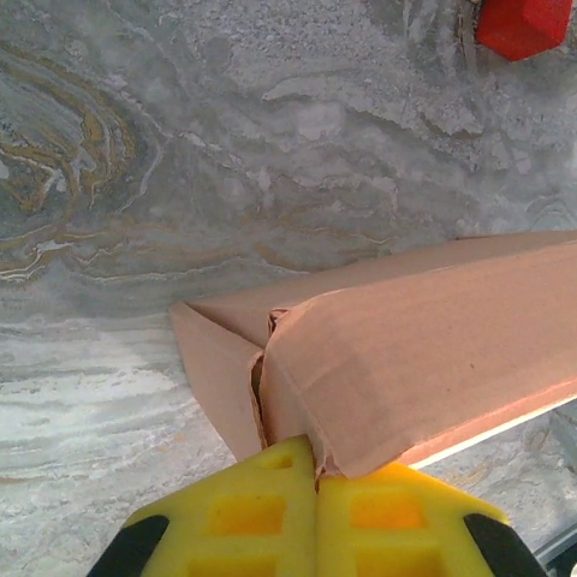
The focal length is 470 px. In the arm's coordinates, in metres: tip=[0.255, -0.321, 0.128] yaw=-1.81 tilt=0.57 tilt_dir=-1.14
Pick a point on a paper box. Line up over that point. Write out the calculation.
Paper box: at (409, 355)
Spot straight below the gripper: (217, 374)
Gap right in the picture: about 0.011 m
Gap up in the picture: about 0.024 m
Picture right, in the arm's axes = (cos(yaw), sin(yaw)) = (cos(-1.81), sin(-1.81)) = (-0.237, -0.972)
Picture up, in the arm's axes = (-sin(yaw), cos(yaw)) = (0.972, -0.237)
Move = gap right * picture right + gap up * picture up = 0.011 * (-0.237, -0.972) + 0.024 * (0.972, -0.237) = (0.021, -0.016) m
New position = tip + move = (0.255, -0.321) + (0.021, -0.016) = (0.276, -0.337) m
Length of the move = sqrt(0.021^2 + (-0.016)^2) = 0.026 m
Already lined up (within 0.02 m)? 0.026 >= 0.02, so no
